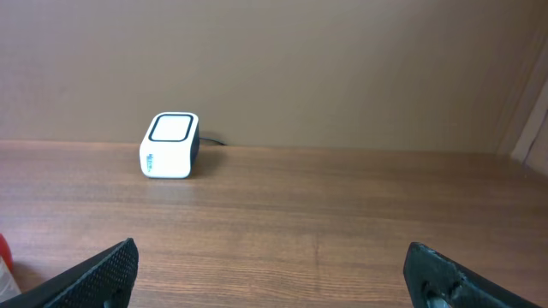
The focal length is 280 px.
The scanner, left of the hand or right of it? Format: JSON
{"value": "left"}

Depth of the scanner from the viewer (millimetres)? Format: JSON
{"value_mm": 485}

